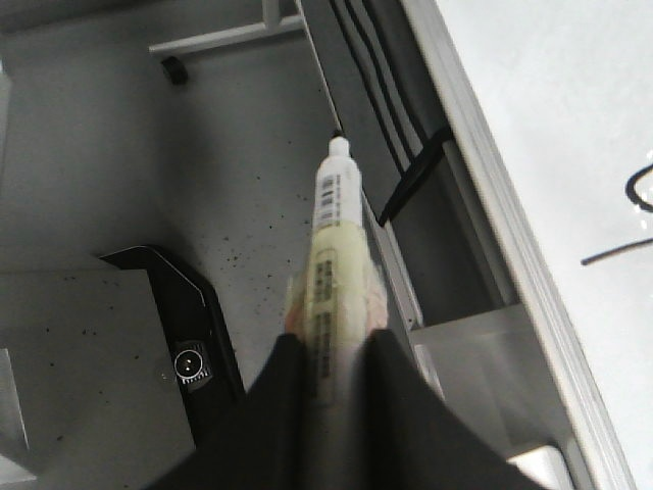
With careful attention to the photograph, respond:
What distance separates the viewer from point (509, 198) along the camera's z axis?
29.3cm

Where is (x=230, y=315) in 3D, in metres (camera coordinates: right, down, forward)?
(-0.213, 0.173, 1.060)

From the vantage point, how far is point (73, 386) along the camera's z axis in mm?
595

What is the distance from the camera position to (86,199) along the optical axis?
3.585 ft

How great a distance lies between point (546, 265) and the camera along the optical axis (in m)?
0.282

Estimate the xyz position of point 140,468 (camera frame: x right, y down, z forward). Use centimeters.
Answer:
(-24.9, 30.5, 65.9)

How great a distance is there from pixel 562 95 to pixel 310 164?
911mm

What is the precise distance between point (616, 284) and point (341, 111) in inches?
19.50

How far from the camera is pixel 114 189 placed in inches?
43.50

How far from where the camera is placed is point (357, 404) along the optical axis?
3.89 inches

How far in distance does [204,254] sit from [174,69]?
44.1cm

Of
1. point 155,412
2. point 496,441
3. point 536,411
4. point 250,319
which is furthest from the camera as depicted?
point 250,319

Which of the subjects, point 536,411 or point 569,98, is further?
point 536,411

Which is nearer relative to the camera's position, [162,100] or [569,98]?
[569,98]

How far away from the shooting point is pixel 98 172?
1.111 m

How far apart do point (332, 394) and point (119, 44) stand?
4.240 feet

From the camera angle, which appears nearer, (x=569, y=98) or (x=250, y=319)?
(x=569, y=98)

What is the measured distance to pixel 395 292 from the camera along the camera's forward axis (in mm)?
712

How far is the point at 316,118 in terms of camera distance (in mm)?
1189

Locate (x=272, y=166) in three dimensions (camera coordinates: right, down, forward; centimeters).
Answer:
(-13.3, -15.5, 115.3)

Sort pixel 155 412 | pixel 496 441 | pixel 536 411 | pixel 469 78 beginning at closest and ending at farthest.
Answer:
1. pixel 469 78
2. pixel 536 411
3. pixel 496 441
4. pixel 155 412

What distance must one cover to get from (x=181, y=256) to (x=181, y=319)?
0.195 metres

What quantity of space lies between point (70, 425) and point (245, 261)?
55.8 centimetres
